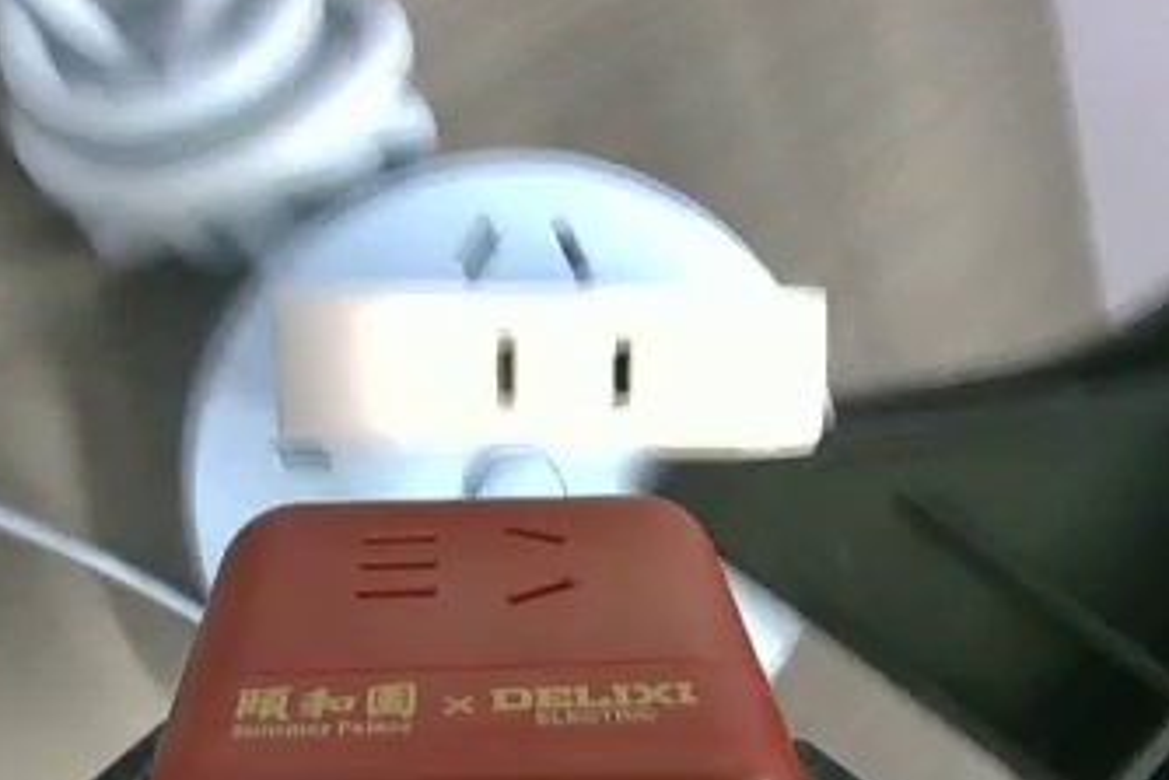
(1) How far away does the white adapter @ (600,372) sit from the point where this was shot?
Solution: 148 mm
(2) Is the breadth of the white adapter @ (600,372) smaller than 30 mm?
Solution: Yes
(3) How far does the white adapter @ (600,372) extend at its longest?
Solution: 61 mm
